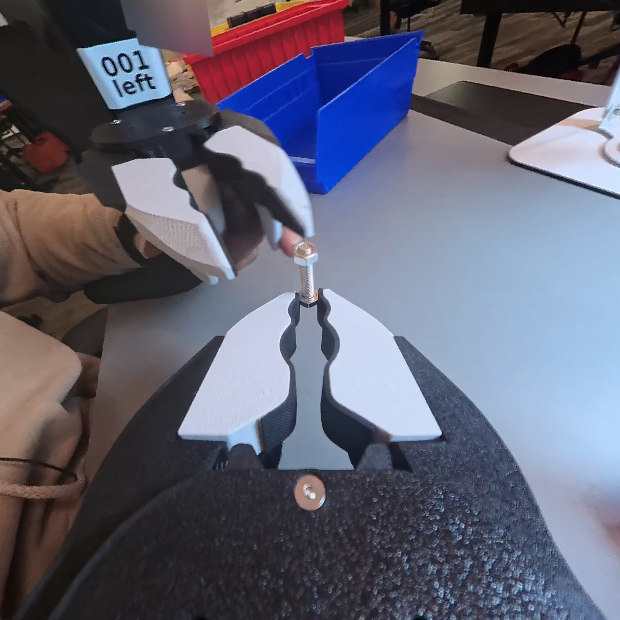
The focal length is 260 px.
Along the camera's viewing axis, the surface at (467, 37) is 314 centimeters out.
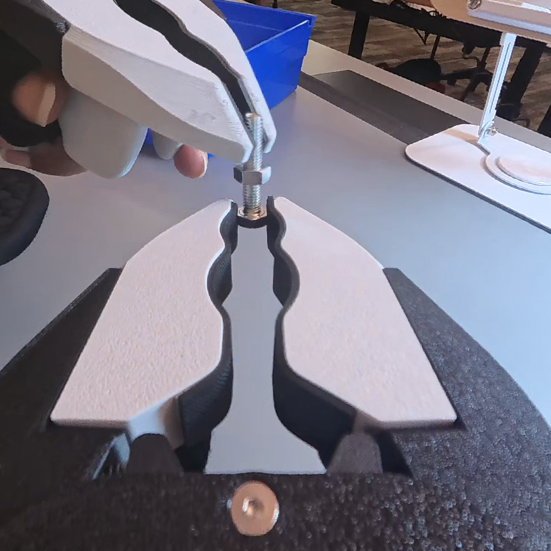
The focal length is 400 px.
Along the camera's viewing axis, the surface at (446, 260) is 34 centimeters out.
